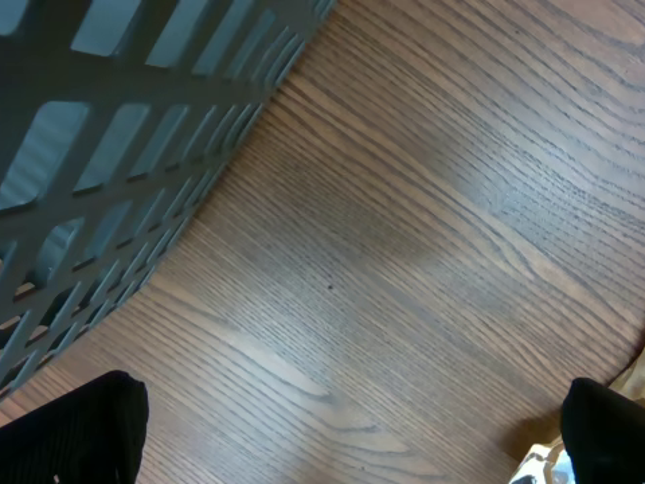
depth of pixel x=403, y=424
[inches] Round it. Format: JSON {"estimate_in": 12}
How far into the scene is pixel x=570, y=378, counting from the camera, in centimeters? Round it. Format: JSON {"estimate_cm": 27}
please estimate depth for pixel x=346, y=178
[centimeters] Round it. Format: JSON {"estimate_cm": 27}
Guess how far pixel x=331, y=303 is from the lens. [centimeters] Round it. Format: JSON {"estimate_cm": 29}
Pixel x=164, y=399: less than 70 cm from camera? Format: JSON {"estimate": true}
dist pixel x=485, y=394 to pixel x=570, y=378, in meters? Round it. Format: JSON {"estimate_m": 0.05}
